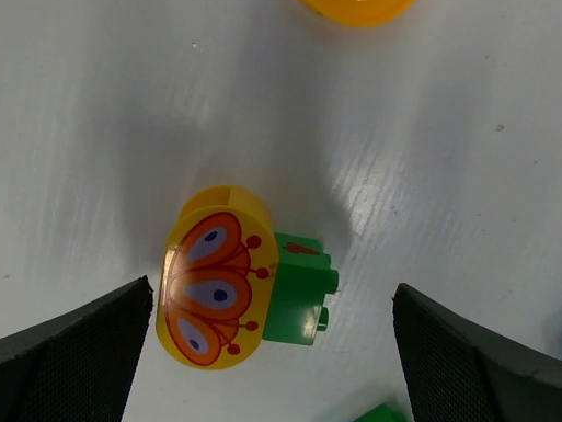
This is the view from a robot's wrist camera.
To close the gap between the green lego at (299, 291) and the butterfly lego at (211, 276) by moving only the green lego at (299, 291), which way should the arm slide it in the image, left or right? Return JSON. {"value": "left"}
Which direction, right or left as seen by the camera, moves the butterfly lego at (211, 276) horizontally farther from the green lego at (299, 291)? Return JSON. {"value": "left"}
